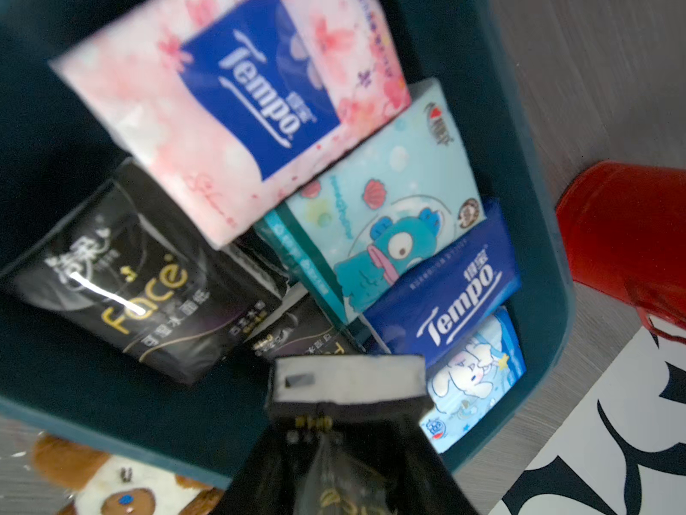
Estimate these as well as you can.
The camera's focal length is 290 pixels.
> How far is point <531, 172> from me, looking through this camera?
10.6 centimetres, roughly.
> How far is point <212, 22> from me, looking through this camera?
6.4 centimetres, roughly.
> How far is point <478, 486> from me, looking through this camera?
32.4 centimetres, roughly.
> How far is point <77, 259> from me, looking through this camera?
7.9 centimetres, roughly.
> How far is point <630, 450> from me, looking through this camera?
36.6 centimetres, roughly.
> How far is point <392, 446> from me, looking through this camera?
7.6 centimetres, roughly.
